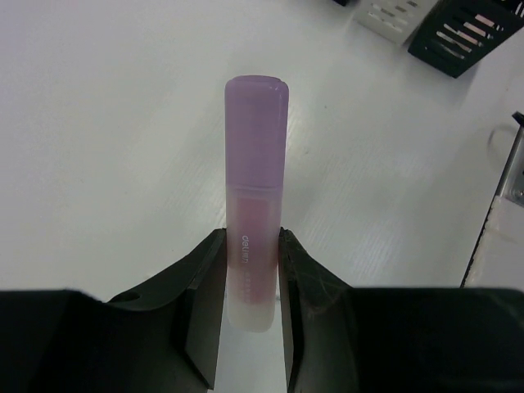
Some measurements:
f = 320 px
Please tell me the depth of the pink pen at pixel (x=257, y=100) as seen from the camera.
The pink pen at pixel (x=257, y=100) has a depth from the camera of 11.4 centimeters.
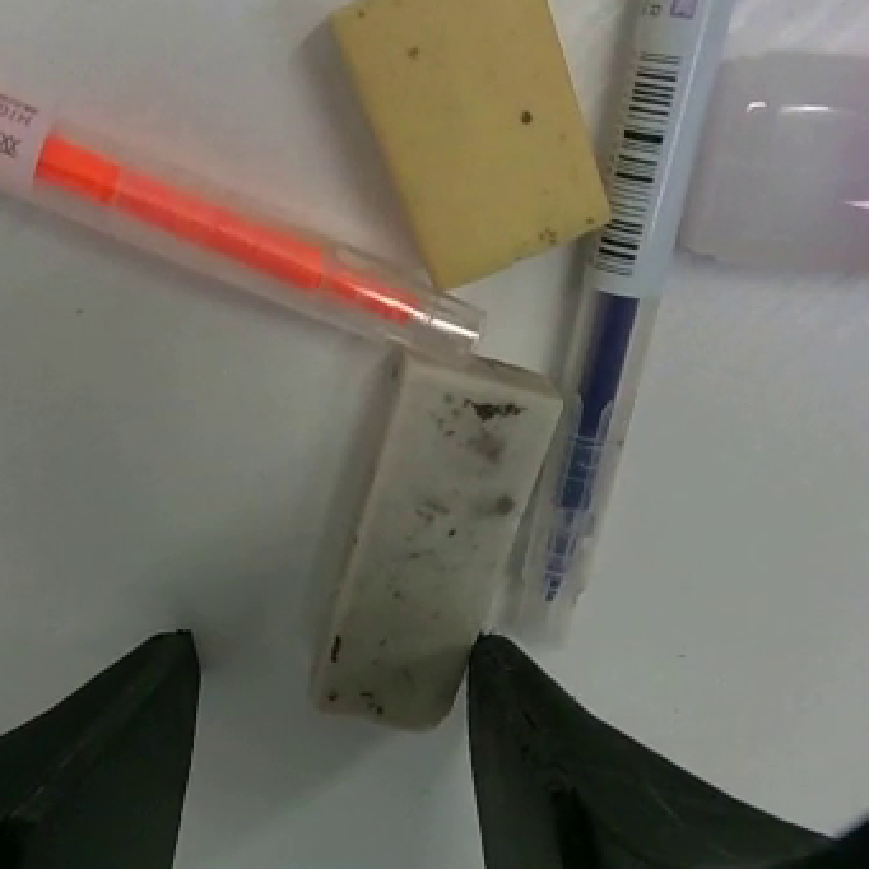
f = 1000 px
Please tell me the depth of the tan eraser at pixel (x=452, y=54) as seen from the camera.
The tan eraser at pixel (x=452, y=54) has a depth from the camera of 10.9 centimeters.
